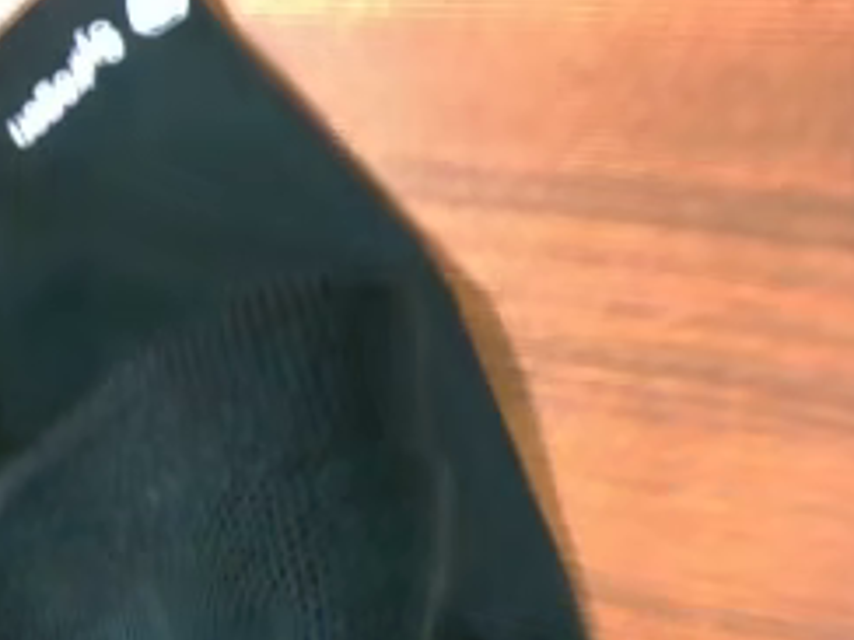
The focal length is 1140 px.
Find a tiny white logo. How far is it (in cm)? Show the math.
Location: (96, 50)
Edge pixels: (8, 132), (117, 28)
Apparent span = sqrt((117 - 8)^2 + (132 - 28)^2) = 151 px
True span ≈ 4.9 cm
Distance = focal length * true span / apparent span = 1140 * 4.9 / 151 = 37.0 cm
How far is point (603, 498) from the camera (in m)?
0.301
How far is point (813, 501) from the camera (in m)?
0.284
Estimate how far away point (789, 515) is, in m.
0.285
